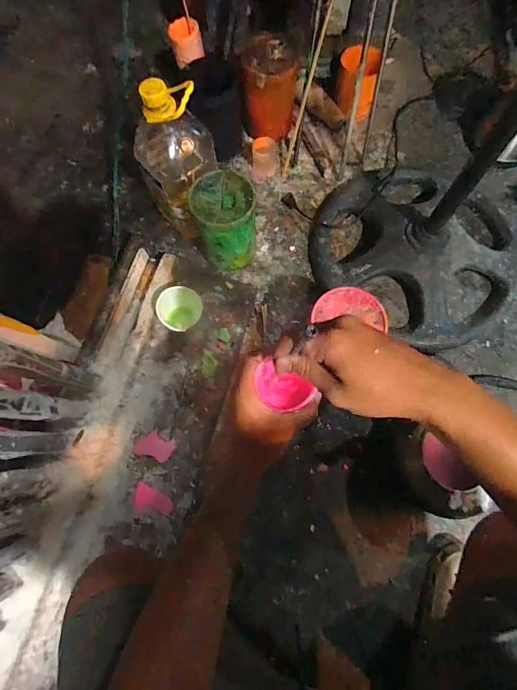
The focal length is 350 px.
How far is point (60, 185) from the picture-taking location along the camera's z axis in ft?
3.225

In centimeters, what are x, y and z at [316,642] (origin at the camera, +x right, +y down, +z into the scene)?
(10.5, 53.5, 63.0)

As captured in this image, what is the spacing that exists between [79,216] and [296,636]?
3.700ft

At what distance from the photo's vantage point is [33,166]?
3.427 feet

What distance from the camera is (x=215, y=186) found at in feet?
2.324

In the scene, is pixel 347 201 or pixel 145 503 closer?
pixel 145 503

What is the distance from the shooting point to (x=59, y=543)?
636mm

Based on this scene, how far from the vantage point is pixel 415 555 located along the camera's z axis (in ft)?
2.201

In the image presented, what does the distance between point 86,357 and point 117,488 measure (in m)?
0.269

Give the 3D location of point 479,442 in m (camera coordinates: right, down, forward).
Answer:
(0.175, 0.077, 0.278)

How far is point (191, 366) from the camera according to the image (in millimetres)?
764

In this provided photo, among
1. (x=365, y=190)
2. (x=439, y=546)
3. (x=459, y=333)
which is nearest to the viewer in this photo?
(x=439, y=546)

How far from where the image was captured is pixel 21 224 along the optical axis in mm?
959

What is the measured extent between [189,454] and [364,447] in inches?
14.39

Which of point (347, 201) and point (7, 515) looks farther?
point (347, 201)

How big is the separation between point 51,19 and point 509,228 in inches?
62.38

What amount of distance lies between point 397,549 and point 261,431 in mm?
498

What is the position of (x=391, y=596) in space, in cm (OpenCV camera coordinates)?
(24.9, 47.1, 65.6)

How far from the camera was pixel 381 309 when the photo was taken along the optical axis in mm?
624

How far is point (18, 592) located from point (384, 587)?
25.61 inches

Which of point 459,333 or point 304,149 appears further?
point 304,149

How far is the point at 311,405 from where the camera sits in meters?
0.410

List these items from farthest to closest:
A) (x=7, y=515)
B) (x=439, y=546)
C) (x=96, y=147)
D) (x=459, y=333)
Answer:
(x=96, y=147)
(x=459, y=333)
(x=439, y=546)
(x=7, y=515)
